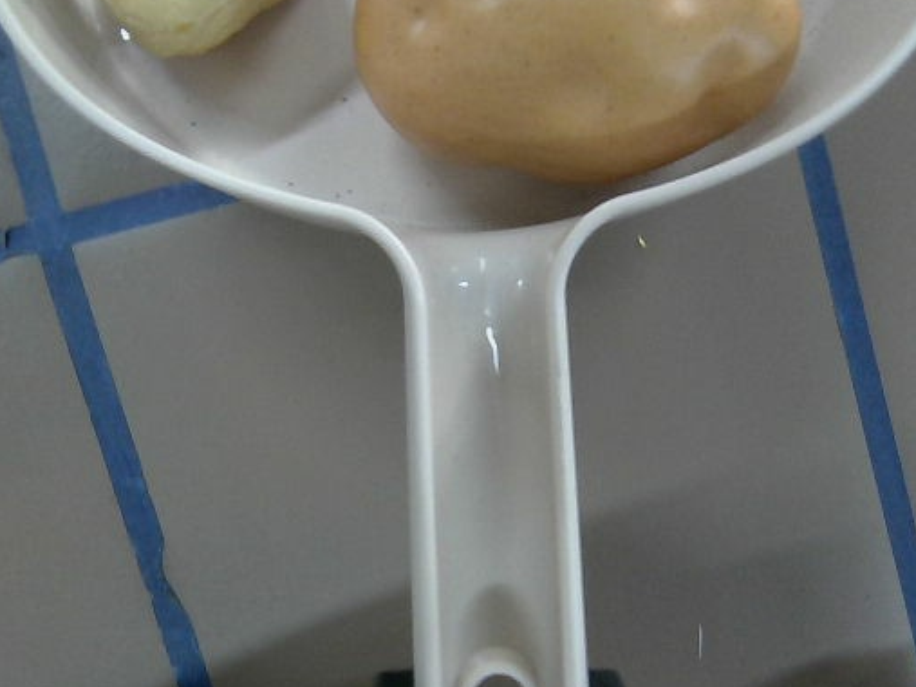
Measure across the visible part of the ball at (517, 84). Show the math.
Actual size ≈ 9.9 cm
Edge pixels: (365, 84), (783, 84)
Size in the image = 783 − 365 = 418 px
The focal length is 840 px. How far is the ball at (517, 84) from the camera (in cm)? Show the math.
Distance = focal length × actual size / size in the image = 840 × 9.9 / 418 = 19.9 cm
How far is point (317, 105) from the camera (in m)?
0.223
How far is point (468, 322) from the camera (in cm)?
16.0
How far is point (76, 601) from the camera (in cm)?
27.2
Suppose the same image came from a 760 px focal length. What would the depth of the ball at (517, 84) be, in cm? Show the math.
Distance = focal length × actual size / size in the image = 760 × 9.9 / 418 = 18.0 cm
